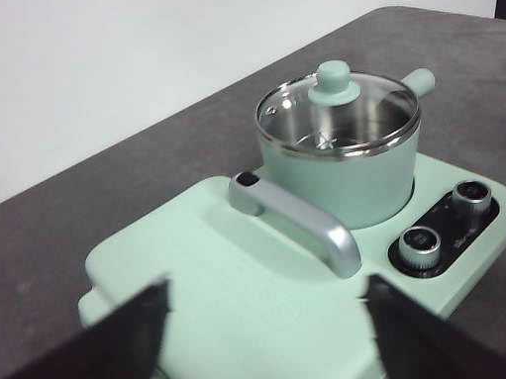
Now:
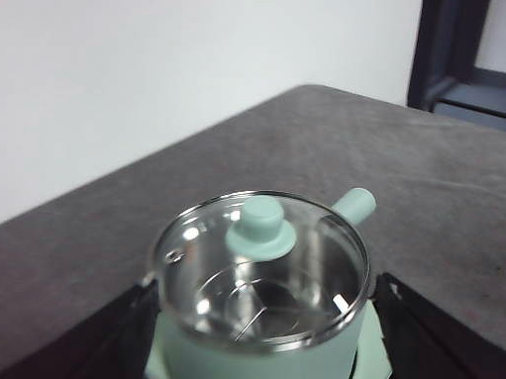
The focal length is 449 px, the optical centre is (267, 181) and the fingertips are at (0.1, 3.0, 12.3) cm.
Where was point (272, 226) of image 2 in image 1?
[340, 79]
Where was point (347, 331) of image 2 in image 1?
[397, 150]
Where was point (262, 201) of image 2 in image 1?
[333, 62]
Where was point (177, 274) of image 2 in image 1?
[277, 128]
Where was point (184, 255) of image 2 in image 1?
[279, 110]
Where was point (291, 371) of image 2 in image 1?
[360, 175]
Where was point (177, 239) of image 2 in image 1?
[275, 101]
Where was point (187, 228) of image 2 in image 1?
[283, 99]
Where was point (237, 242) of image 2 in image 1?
[316, 97]
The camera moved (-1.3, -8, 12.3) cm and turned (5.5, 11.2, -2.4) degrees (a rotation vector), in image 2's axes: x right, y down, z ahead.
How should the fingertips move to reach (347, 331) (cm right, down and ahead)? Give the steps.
In image 1: (397, 150)
Lens distortion: small
Corrected for the turn = (397, 150) rotated by (-5.5, -11.2, 2.4) degrees = (306, 197)
Shift in y = 197 - 331 = -134 px
Pixels from centre = 197 - 181 = 16 px
Depth = (focal length · move down - pixels from centre · move ahead) / shift = (449 · (-8) - 16 · 12.3) / (-134) = (-3592 - 196.8) / (-134) = -3788.8 / (-134) = 28.3 cm
Right of the camera = (x - centre x) · depth / focal length = (347 - 267) · 28.3 / 449 = 5.0 cm
Down from the camera = (y - centre y) · depth / focal length = (331 - 181) · 28.3 / 449 = 9.5 cm
From the fingertips = (right, down, depth) - fingertips = (5.0, 9.5, 28.3) - (0.1, 3.0, 12.3) = (4.9, 6.5, 16.0) cm
Would the fingertips close on that exact spot? no
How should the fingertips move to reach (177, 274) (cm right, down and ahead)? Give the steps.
In image 1: (277, 128)
Lens distortion: small
Corrected for the turn = (277, 128) rotated by (-5.5, -11.2, 2.4) degrees = (190, 170)
Shift in y = 170 - 274 = -104 px
Pixels from centre = 170 - 181 = -11 px
Depth = (focal length · move down - pixels from centre · move ahead) / shift = (449 · (-8) - (-11) · 12.3) / (-104) = (-3592 - (-135.3)) / (-104) = -3456.7 / (-104) = 33.2 cm
Right of the camera = (x - centre x) · depth / focal length = (177 - 267) · 33.2 / 449 = -6.7 cm
Down from the camera = (y - centre y) · depth / focal length = (274 - 181) · 33.2 / 449 = 6.9 cm
From the fingertips = (right, down, depth) - fingertips = (-6.7, 6.9, 33.2) - (0.1, 3.0, 12.3) = (-6.8, 3.9, 20.9) cm
Would the fingertips close on that exact spot? no
